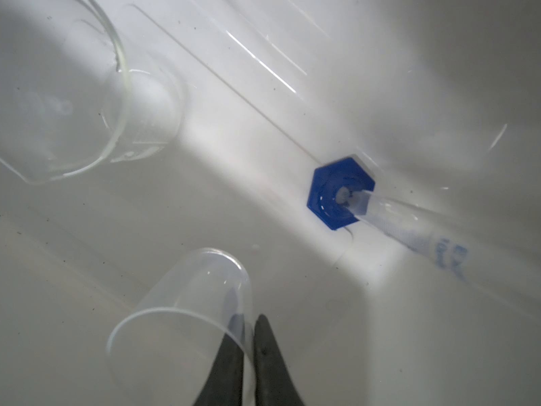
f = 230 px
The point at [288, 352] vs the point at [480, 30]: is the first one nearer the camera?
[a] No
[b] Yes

[a] No

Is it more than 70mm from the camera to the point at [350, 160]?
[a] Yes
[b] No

[a] Yes

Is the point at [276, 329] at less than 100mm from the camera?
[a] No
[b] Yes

[a] No

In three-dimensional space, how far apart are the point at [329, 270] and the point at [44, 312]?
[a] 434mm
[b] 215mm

[b] 215mm

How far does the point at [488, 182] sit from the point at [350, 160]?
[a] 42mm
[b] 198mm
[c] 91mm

[c] 91mm

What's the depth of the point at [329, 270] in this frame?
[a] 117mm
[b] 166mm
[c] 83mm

[b] 166mm

